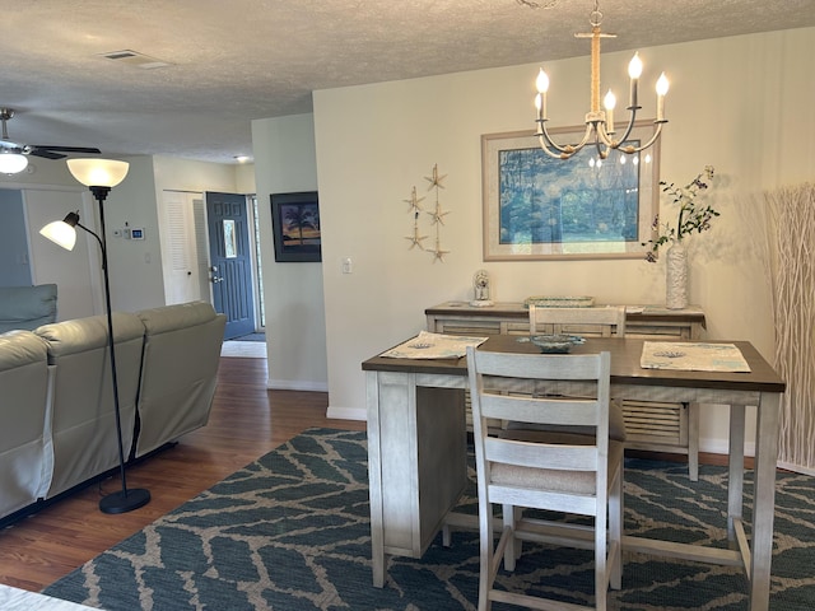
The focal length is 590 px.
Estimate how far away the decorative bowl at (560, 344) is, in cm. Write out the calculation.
Opposite edges: (530, 342), (584, 342)
Actual size ~ 20.8 cm
Size in pixels = 584 - 530 = 54 px
Distance from the camera = focal length * actual size / size in pixels = 590 * 20.8 / 54 = 227.3 cm
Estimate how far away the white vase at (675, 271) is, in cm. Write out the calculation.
Opposite edges: (677, 242), (676, 309)
Actual size ~ 38.6 cm
Size in pixels = sqrt((677 - 676)**2 + (309 - 242)**2) = 67 px
Distance from the camera = focal length * actual size / size in pixels = 590 * 38.6 / 67 = 339.9 cm
